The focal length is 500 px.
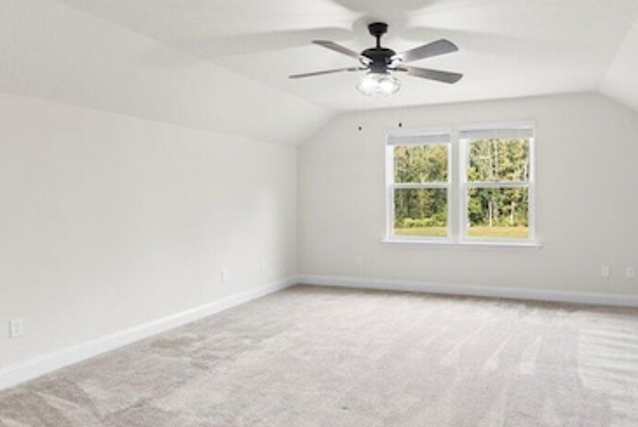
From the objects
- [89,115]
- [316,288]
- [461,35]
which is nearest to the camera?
[461,35]

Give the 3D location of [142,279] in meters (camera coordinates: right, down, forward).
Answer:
(-1.59, 0.60, 4.81)

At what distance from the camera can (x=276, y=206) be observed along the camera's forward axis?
22.3 feet

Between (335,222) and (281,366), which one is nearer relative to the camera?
(281,366)

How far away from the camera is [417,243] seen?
650 centimetres

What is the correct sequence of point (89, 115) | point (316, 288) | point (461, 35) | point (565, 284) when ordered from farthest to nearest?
point (316, 288), point (565, 284), point (89, 115), point (461, 35)

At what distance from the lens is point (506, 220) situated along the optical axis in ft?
20.0

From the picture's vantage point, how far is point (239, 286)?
20.1ft

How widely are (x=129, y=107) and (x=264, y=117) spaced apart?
1717 mm

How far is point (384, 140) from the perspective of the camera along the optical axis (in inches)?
262

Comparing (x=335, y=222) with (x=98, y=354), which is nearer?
(x=98, y=354)

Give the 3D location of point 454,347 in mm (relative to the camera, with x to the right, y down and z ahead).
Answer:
(1169, 1136, 4176)

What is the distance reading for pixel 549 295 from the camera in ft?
18.8

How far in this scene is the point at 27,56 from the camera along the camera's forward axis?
11.0 ft

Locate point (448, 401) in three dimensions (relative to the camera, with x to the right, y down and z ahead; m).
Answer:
(0.84, 1.19, 3.14)

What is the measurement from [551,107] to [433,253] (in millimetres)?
2335

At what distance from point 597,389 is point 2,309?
13.4 ft

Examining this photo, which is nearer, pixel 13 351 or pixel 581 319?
pixel 13 351

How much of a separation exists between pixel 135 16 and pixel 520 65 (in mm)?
3198

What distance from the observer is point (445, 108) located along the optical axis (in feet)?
20.5

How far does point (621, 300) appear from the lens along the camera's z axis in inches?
212

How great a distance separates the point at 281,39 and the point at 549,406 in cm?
309

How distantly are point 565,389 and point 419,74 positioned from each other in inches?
94.2
